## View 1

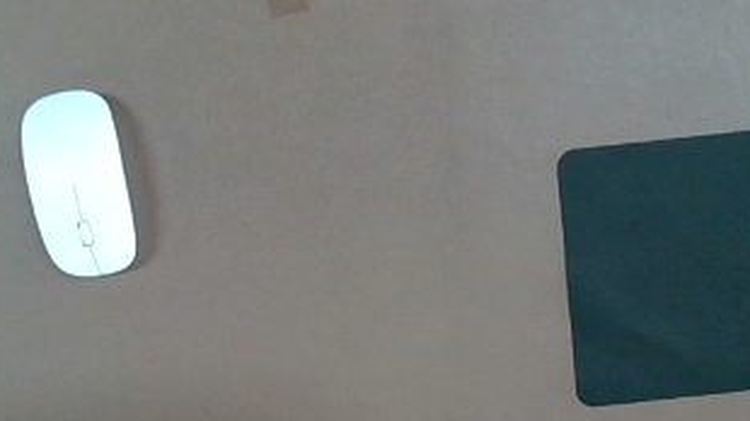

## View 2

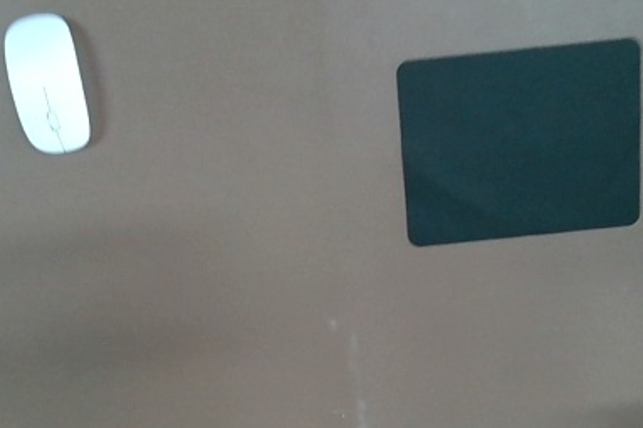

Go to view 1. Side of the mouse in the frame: left.
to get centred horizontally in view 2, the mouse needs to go right.
